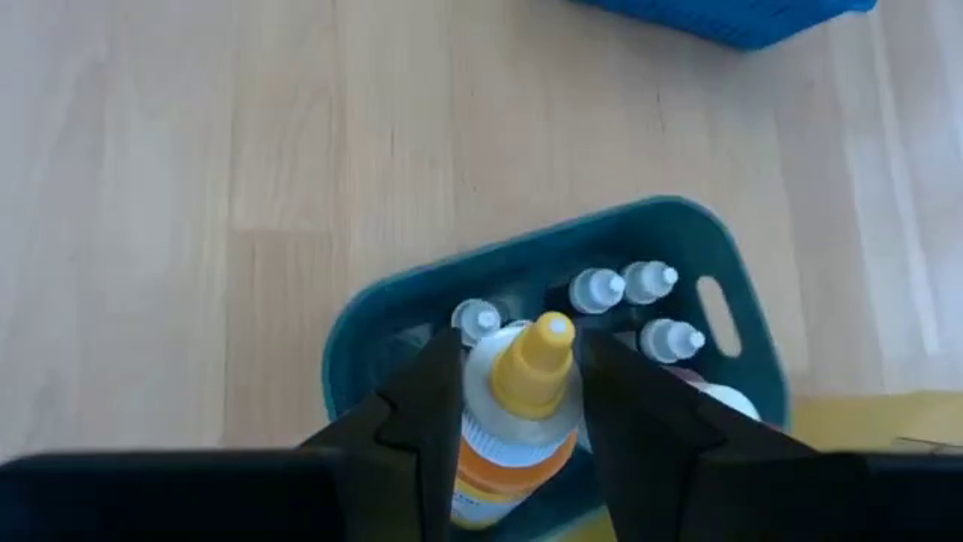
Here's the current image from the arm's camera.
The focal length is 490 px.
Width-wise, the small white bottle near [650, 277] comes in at twenty millimetres.
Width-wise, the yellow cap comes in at fourteen millimetres.
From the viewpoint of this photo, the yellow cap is ninety millimetres away.
